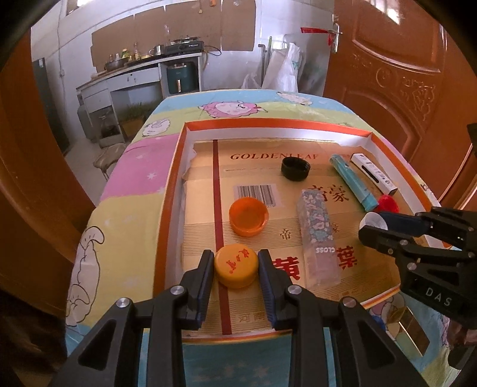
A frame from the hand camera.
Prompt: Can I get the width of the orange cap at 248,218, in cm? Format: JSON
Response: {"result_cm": 3.0}

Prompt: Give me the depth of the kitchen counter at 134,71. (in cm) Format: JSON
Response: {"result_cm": 100.1}

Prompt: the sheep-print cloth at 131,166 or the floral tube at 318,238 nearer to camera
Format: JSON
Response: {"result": "floral tube"}

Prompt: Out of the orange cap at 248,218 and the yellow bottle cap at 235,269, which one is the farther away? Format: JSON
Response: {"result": "orange cap"}

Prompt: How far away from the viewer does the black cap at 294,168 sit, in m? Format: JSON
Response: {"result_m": 0.169}

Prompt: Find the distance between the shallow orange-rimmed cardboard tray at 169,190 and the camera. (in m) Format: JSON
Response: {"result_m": 0.139}

